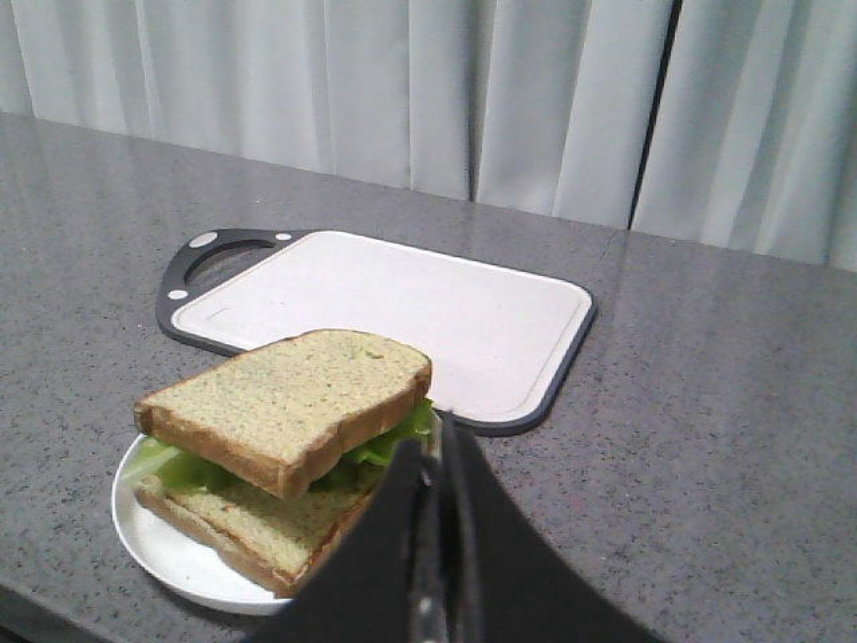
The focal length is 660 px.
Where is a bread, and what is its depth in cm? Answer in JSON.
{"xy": [275, 414], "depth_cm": 32.9}
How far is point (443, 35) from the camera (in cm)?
75.3
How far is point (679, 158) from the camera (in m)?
0.714
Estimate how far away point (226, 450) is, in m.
0.309
